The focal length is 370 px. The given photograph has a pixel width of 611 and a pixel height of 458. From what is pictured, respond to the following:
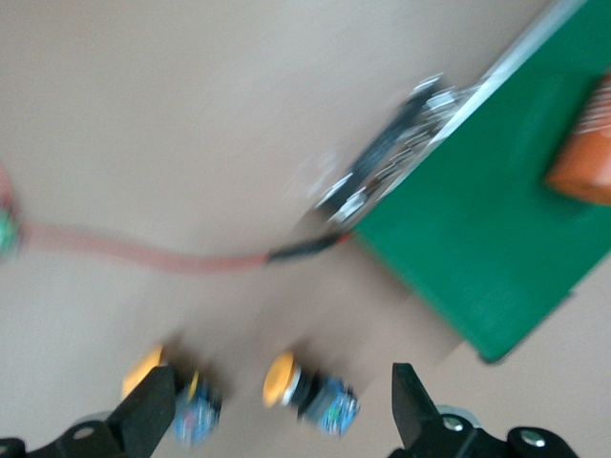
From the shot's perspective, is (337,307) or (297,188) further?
(337,307)

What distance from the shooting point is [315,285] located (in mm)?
317

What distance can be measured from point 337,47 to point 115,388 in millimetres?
338

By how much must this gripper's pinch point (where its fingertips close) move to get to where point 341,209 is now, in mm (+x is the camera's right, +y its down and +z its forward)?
(32, -78, 76)

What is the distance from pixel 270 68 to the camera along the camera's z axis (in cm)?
28.1

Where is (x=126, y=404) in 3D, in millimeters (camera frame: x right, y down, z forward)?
(-59, 55, 119)

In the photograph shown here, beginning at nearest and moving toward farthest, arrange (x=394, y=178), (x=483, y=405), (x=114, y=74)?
(x=394, y=178)
(x=114, y=74)
(x=483, y=405)

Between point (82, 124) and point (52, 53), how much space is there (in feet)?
0.168

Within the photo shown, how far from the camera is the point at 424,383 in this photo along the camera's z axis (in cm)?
34.6

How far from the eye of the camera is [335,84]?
0.287 meters

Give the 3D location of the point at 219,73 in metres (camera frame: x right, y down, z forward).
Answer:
(-0.067, -0.120, 0.278)

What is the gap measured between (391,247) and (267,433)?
0.221 m

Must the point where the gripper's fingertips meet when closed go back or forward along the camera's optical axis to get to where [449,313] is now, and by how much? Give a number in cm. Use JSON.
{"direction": "forward", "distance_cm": 9.7}

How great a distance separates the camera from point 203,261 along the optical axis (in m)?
0.304

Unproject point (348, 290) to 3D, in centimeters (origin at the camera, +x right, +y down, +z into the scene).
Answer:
(3.5, 5.0, 32.1)

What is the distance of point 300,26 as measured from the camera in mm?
277

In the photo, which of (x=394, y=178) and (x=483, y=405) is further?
(x=483, y=405)

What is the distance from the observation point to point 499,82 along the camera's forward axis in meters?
0.232

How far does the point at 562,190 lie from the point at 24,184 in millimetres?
389

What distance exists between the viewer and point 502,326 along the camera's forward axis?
0.865 feet

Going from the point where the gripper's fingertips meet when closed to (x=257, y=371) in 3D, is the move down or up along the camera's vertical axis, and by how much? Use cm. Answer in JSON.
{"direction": "down", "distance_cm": 6.1}

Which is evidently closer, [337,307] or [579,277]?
[579,277]

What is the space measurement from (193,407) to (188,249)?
128 mm

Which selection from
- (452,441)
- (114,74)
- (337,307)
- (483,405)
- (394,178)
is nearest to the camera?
(452,441)

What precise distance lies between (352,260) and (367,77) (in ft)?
0.484

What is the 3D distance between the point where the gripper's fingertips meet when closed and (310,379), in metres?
0.165

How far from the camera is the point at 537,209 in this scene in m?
0.249
